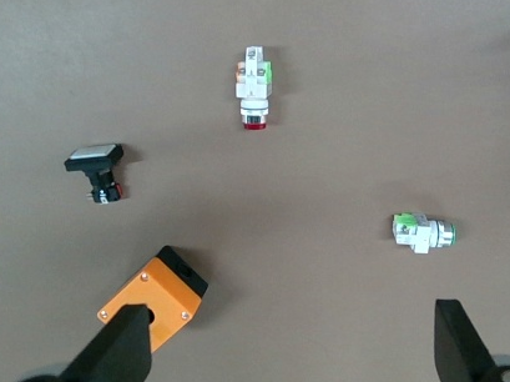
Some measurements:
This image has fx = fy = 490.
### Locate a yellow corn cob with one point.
not in this picture

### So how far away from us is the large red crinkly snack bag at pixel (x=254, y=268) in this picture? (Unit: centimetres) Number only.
large red crinkly snack bag not found

### Do you see an orange box anywhere?
yes

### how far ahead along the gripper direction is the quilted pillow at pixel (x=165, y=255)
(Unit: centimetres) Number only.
not visible

